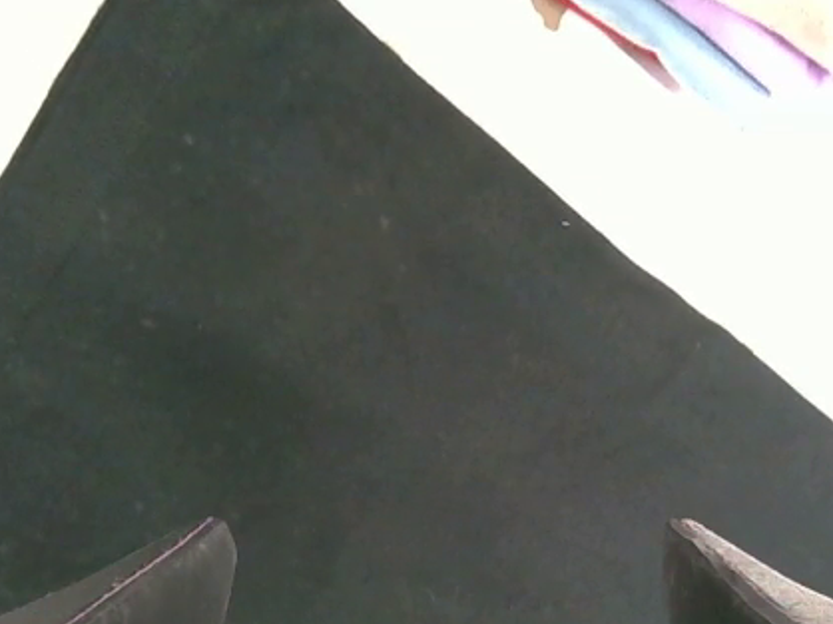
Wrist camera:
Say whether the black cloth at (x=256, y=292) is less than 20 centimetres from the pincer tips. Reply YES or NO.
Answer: YES
